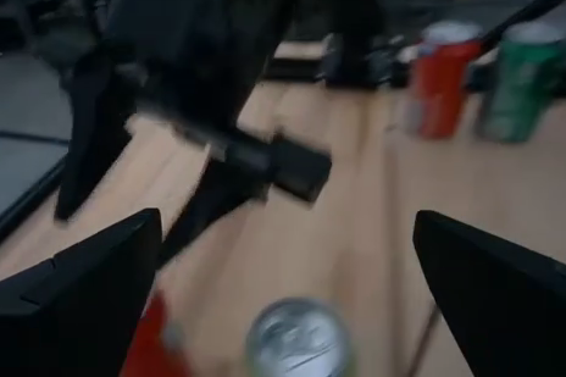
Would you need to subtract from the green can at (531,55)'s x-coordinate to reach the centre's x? yes
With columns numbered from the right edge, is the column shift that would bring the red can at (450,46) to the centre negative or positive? positive
